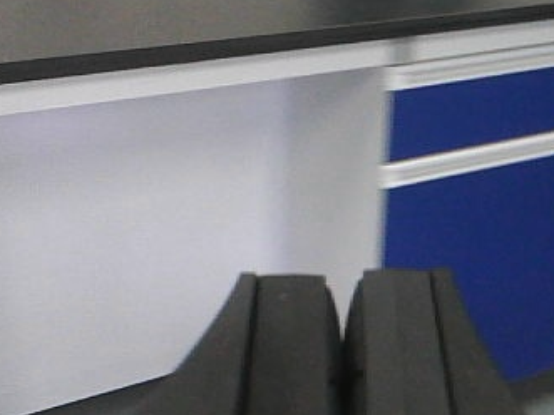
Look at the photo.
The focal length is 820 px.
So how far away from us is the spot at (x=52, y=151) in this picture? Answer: 130.6cm, roughly.
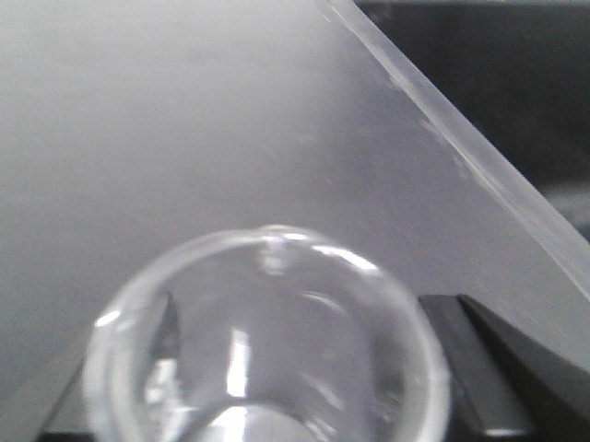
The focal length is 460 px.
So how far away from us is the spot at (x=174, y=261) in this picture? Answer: 14.9cm, roughly.
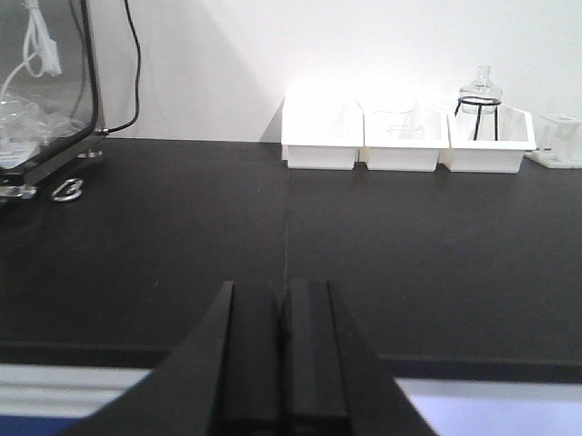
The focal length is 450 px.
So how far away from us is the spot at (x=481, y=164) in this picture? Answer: 85.5cm, roughly.
